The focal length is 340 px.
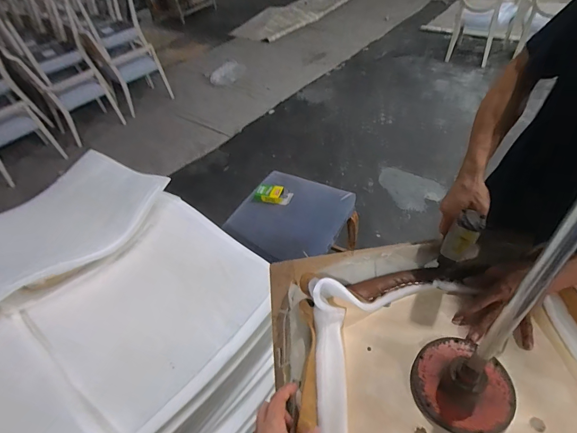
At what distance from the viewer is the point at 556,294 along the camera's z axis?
59.4 centimetres

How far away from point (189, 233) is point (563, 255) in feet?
3.434

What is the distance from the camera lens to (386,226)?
2198mm

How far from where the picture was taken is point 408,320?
0.624 m

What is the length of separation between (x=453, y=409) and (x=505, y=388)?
0.090m

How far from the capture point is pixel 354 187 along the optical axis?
2.495 m

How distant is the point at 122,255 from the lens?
1.122 m

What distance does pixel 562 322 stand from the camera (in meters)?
0.574

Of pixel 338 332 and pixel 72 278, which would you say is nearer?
pixel 338 332

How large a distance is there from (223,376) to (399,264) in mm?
596

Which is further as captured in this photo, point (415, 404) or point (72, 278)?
point (72, 278)

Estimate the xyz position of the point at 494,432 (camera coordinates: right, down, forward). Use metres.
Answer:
(0.299, 0.313, 0.482)

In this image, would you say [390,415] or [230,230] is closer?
[390,415]

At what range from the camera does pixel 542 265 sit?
0.302 meters

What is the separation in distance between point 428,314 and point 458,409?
163mm

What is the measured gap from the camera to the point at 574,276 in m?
0.579

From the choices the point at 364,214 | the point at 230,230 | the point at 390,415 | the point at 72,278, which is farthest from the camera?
the point at 364,214

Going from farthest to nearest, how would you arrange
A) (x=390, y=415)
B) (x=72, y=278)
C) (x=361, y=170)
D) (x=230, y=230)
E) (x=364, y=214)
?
(x=361, y=170)
(x=364, y=214)
(x=230, y=230)
(x=72, y=278)
(x=390, y=415)

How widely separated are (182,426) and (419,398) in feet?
2.133

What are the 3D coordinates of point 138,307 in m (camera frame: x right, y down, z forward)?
(-0.441, 0.270, 0.996)

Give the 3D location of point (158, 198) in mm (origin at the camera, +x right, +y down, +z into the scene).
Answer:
(-450, -60, 1176)

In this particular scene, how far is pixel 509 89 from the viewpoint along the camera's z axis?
2.032 feet

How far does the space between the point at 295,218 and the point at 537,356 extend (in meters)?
0.970
